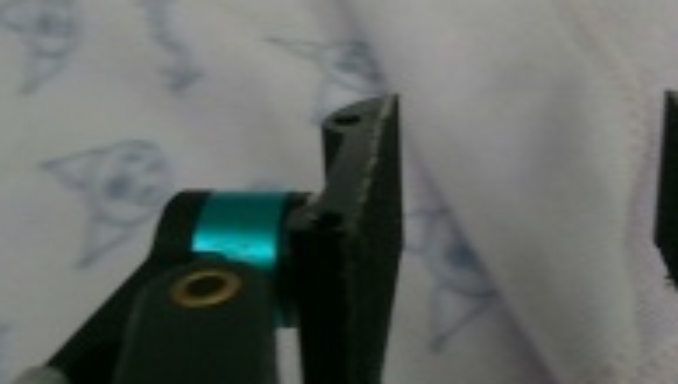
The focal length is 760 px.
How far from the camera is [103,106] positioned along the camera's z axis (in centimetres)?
19.0

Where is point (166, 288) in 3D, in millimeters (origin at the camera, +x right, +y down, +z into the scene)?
(-15, 9, 73)

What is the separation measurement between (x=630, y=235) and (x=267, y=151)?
81mm

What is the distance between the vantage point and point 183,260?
3.20 inches

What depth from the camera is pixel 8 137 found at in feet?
0.631

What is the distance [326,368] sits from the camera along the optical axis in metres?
0.079

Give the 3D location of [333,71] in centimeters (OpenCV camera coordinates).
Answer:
(-0.1, -2.8, 17.9)

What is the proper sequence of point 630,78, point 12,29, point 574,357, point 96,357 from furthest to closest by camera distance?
point 12,29
point 630,78
point 574,357
point 96,357

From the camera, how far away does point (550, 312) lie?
5.59 inches

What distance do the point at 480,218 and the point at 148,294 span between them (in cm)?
9.2

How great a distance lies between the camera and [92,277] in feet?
0.560

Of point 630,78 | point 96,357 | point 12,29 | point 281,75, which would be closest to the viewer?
point 96,357

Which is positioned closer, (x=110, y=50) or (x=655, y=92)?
(x=655, y=92)

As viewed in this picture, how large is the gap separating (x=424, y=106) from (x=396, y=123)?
0.058m

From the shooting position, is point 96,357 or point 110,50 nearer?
point 96,357

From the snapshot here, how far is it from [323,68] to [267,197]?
0.098 m

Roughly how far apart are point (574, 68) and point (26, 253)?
12.6 cm

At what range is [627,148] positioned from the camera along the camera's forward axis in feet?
0.492

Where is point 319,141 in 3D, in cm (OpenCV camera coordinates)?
(-0.4, -1.1, 17.1)

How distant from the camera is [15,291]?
174 millimetres

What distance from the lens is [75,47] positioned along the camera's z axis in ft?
0.657
